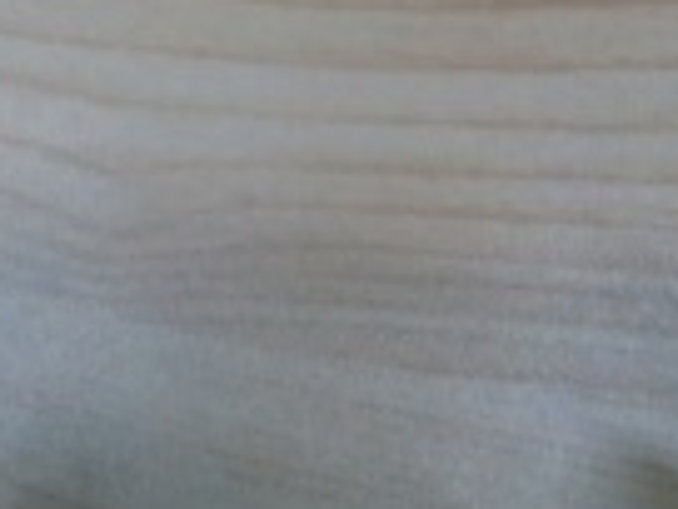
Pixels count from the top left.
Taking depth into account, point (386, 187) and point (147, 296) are 3.3 centimetres apart.
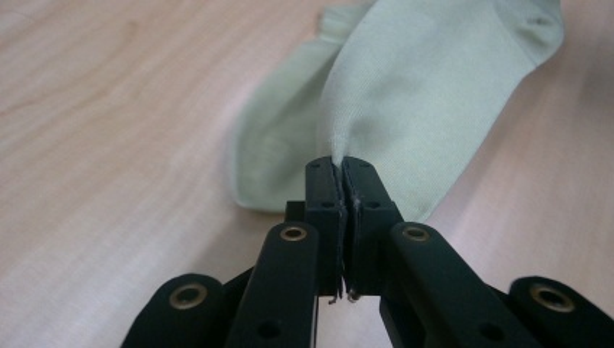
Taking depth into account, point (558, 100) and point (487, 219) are 12.2 centimetres apart.
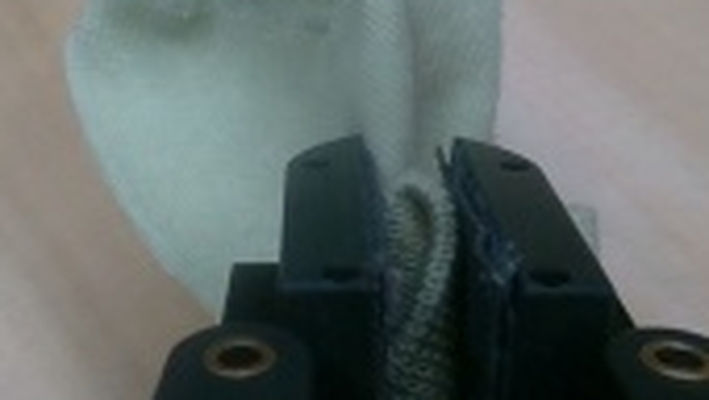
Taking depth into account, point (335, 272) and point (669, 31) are 13.4 centimetres apart.
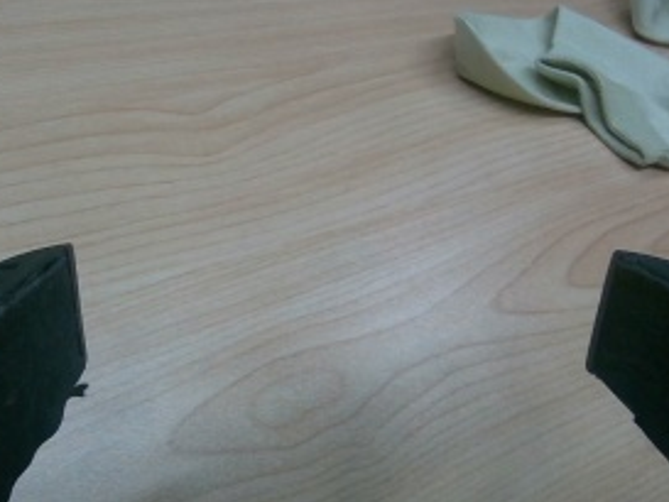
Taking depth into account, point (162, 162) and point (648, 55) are 22.8 centimetres apart.
